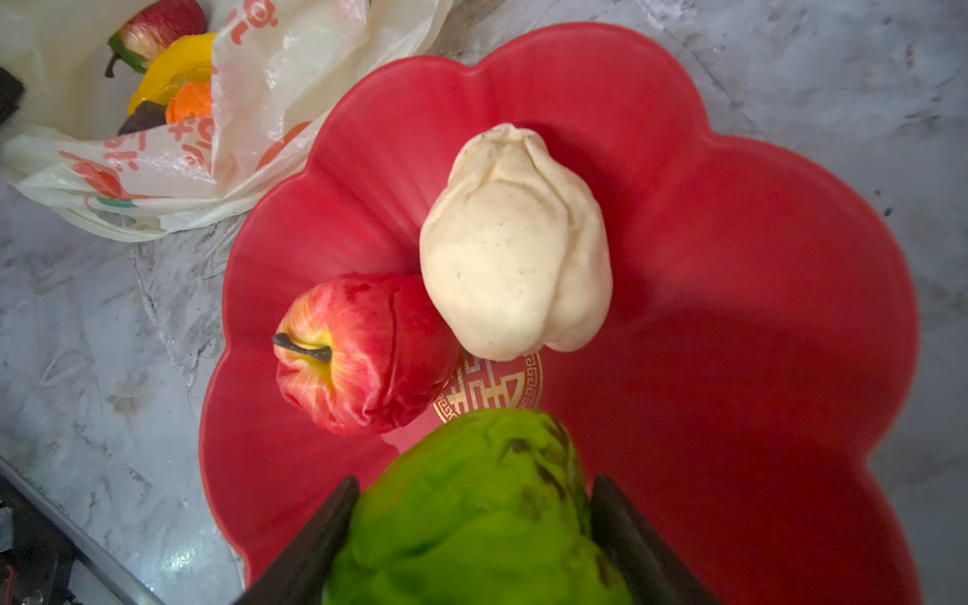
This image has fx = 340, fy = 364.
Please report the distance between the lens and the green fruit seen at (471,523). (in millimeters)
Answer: 65 millimeters
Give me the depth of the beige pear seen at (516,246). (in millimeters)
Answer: 99 millimeters
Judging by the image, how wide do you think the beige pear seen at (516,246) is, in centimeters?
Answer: 6.2 centimeters
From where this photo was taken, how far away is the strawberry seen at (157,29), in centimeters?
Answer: 24.4 centimeters
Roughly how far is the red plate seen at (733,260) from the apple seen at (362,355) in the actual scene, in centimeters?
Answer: 12.5 centimeters
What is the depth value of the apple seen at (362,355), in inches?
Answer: 4.5 inches
